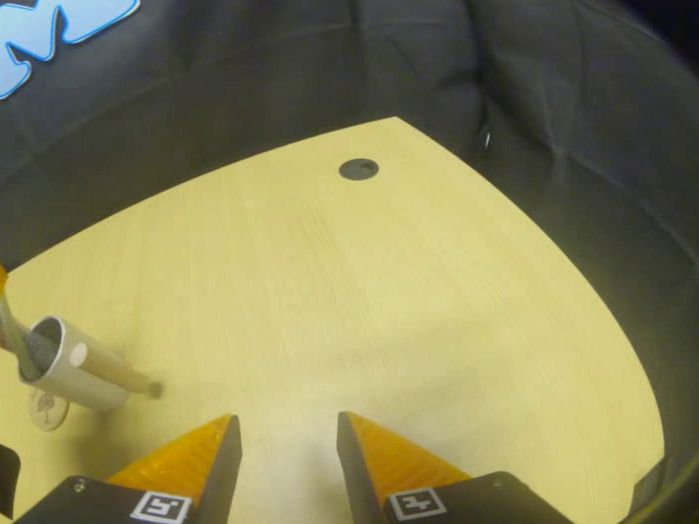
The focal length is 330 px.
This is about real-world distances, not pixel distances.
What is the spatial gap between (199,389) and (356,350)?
14.7 centimetres

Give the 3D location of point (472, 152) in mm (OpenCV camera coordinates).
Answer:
(294, -285, 667)

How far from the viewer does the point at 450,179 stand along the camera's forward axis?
0.402 metres

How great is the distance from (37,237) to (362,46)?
0.829 m

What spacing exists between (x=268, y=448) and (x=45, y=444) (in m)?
0.293

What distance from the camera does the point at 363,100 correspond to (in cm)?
56.9

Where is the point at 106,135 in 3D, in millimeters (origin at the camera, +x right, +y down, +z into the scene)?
(-411, -270, 403)

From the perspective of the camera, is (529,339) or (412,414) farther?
(529,339)

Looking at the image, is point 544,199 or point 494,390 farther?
point 544,199

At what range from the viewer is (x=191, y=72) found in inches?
15.59

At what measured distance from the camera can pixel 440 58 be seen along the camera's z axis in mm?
491

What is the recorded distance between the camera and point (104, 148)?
418mm

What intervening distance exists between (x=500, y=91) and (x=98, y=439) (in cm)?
83.9

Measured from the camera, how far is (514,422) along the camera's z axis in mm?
199

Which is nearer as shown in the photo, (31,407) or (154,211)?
(31,407)

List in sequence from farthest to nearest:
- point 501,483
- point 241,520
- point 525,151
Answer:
point 525,151 → point 241,520 → point 501,483

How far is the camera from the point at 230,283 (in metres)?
0.325

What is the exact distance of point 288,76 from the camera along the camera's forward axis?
478mm

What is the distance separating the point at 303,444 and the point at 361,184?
1.136ft

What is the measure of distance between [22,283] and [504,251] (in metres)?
0.792

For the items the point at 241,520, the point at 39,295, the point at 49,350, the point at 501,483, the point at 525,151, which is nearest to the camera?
the point at 501,483

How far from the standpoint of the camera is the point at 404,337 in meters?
0.263

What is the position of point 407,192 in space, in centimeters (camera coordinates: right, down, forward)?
(7.5, -9.9, 39.2)
